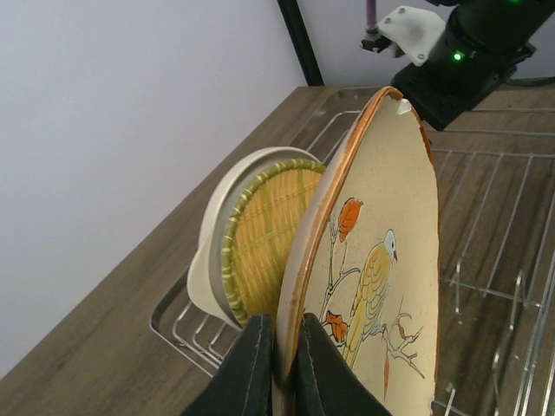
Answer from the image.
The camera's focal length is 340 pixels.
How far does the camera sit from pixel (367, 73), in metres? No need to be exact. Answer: 0.76m from the camera.
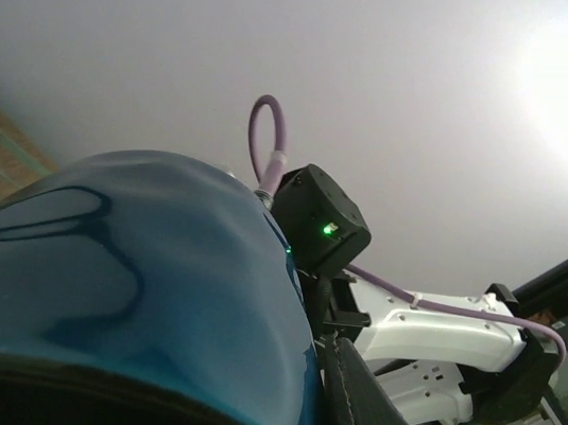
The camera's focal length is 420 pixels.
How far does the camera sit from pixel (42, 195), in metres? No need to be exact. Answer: 0.09m from the camera.
